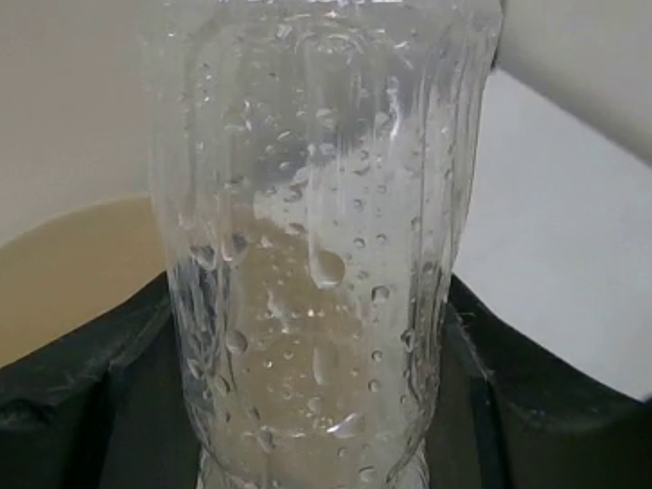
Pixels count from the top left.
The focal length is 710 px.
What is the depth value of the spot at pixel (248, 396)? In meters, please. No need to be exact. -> 0.12 meters
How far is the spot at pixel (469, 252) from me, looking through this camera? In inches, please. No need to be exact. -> 27 inches
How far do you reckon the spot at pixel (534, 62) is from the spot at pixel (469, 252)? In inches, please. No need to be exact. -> 12 inches
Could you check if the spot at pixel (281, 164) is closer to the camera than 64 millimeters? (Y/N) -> N
